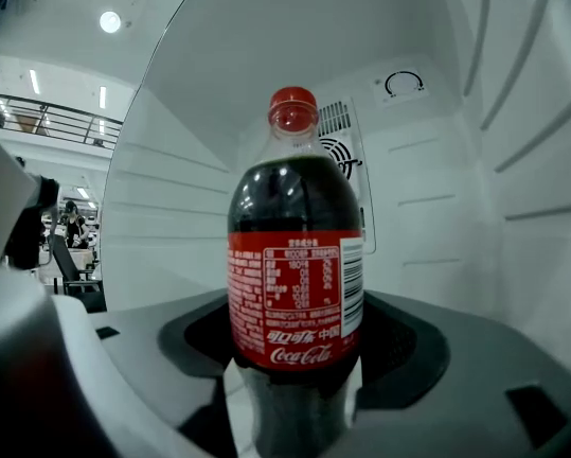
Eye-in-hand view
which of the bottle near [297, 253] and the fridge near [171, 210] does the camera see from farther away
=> the fridge
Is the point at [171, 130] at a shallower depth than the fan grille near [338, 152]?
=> no
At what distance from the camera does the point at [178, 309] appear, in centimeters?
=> 5.7 cm
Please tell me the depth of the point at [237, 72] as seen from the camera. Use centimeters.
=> 16.1 cm
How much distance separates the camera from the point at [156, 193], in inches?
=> 7.5 in
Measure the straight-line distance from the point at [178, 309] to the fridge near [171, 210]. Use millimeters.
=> 202 mm
